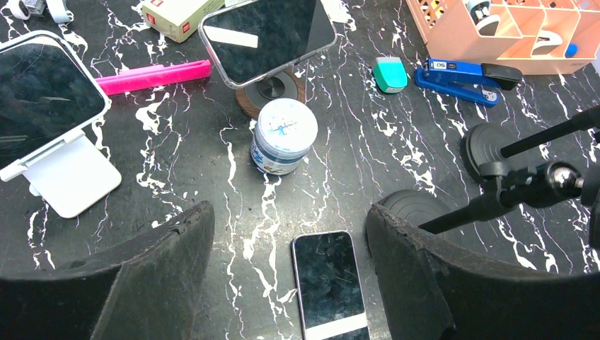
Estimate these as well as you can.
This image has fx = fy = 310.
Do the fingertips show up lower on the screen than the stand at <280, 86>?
yes

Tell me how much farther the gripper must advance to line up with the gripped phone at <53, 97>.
~12 cm

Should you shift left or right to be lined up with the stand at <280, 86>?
left

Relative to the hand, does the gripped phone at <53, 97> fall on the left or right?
left

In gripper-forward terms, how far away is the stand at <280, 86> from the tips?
~26 cm

